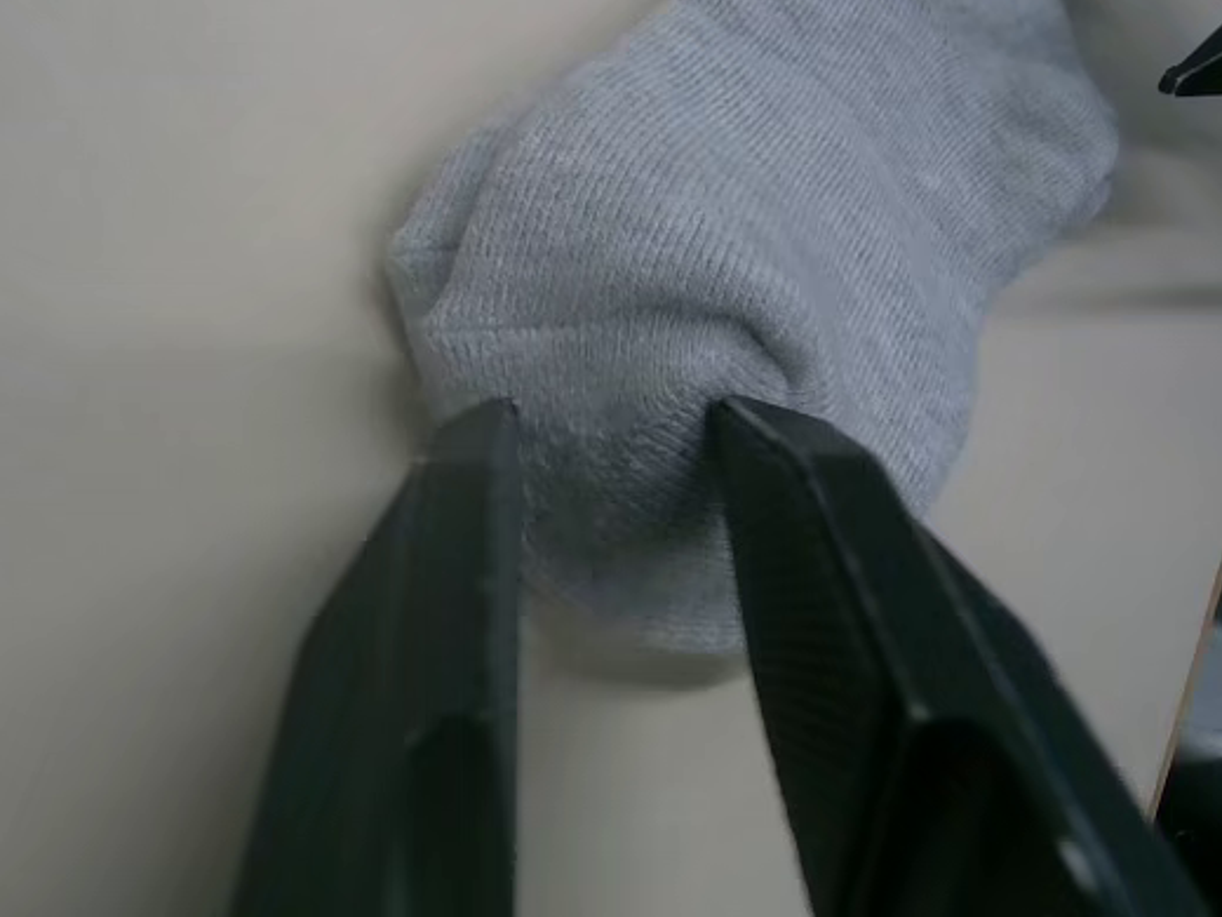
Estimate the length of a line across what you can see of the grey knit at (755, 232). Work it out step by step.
True size ≈ 7.4 cm
Edges: (590, 62), (959, 444)
Apparent size = √((959 − 590)² + (444 − 62)²) = 531 px
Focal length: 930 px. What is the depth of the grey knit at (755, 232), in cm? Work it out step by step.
Distance = focal length × true size ÷ apparent size = 930 × 7.4 ÷ 531 = 13.0 cm
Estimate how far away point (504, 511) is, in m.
0.07
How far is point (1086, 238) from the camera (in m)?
0.19
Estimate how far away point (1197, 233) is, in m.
0.21
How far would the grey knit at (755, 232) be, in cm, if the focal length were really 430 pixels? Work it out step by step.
Distance = focal length × true size ÷ apparent size = 430 × 7.4 ÷ 531 = 6.0 cm
